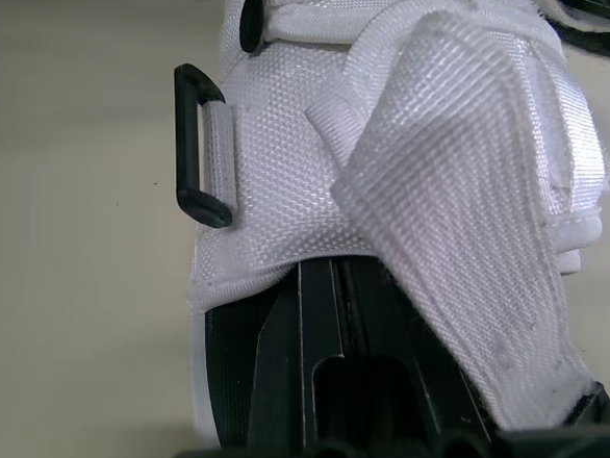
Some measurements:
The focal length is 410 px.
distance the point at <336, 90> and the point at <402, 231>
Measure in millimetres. approx 40 mm
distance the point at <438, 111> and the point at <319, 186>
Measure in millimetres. approx 27 mm
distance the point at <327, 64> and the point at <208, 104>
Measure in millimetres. approx 29 mm
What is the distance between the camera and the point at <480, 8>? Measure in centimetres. It's about 9.4 cm away.
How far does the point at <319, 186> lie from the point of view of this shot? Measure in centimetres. Looks like 7.8 cm.
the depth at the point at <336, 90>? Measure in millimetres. 86 mm from the camera.
